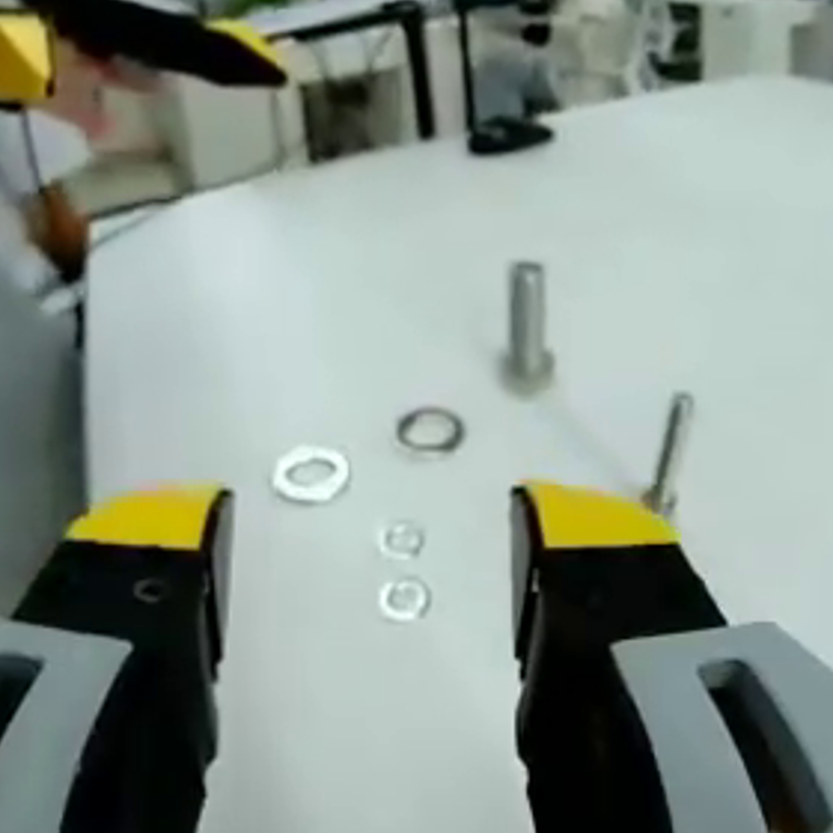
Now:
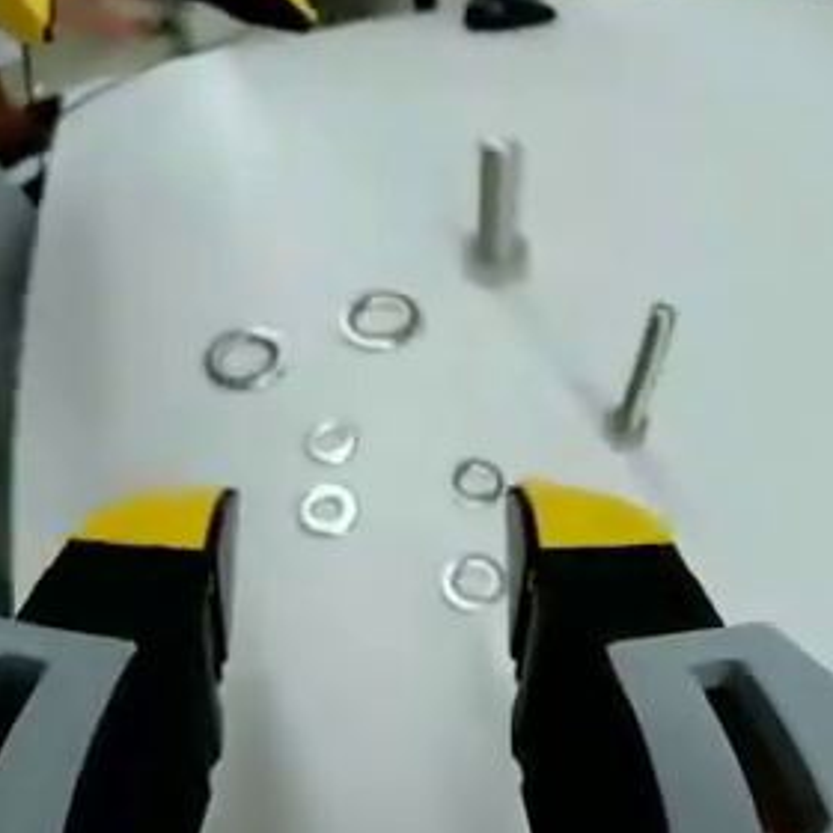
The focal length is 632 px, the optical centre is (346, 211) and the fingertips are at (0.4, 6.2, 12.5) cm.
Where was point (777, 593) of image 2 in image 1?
[807, 627]
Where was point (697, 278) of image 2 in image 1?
[711, 368]
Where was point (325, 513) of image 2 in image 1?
[400, 602]
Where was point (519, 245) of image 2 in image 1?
[547, 357]
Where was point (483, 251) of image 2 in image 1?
[515, 365]
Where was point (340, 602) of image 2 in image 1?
[412, 678]
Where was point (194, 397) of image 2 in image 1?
[266, 510]
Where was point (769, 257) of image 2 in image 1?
[775, 341]
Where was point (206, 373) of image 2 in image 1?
[274, 489]
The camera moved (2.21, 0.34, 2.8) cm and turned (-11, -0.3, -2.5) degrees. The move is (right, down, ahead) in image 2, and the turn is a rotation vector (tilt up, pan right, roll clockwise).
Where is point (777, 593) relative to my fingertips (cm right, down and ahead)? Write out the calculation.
Match in image 1: (807, 627)
Lens distortion: too large to triangulate
Estimated depth ≈ 13.5 cm
Right of the camera ≈ 13.5 cm
Down from the camera ≈ 11.9 cm
Offset = (right, down, depth) - fingertips = (13.5, 11.9, 13.5) - (0.4, 6.2, 12.5) = (13.1, 5.7, 1.0) cm
Between the fingers? no
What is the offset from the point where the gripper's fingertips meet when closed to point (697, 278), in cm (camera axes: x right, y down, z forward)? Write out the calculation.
Match in image 1: (711, 368)
Lens distortion: too large to triangulate
Estimated depth ≈ 26.8 cm
Right of the camera ≈ 16.8 cm
Down from the camera ≈ 3.2 cm
Offset = (right, down, depth) - fingertips = (16.8, 3.2, 26.8) - (0.4, 6.2, 12.5) = (16.4, -3.0, 14.3) cm
Between the fingers? no
